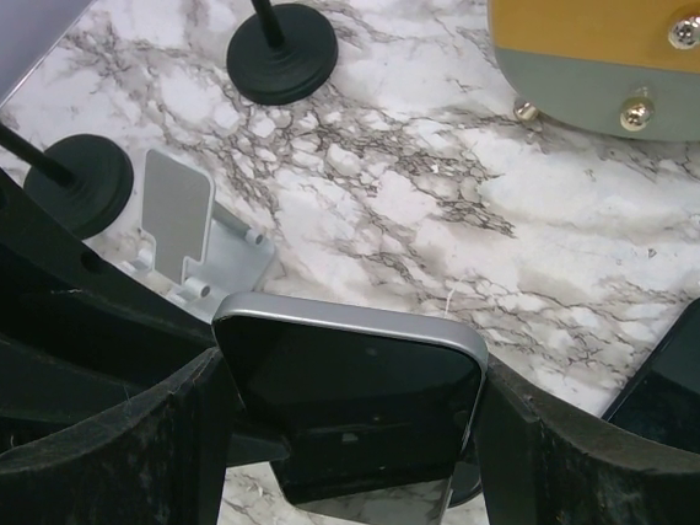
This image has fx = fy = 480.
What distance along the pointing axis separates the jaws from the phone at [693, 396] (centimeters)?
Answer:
7.8 cm
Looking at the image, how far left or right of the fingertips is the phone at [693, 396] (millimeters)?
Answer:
right 228 mm
